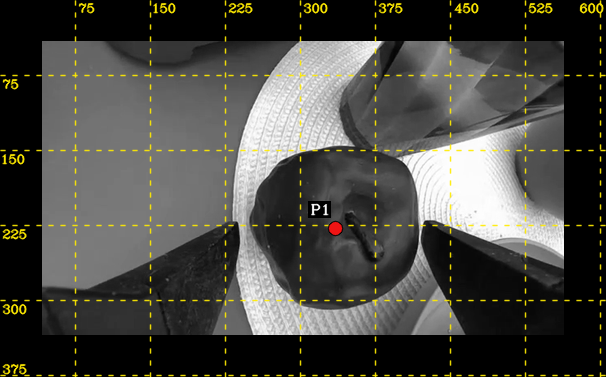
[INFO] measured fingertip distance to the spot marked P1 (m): 0.024
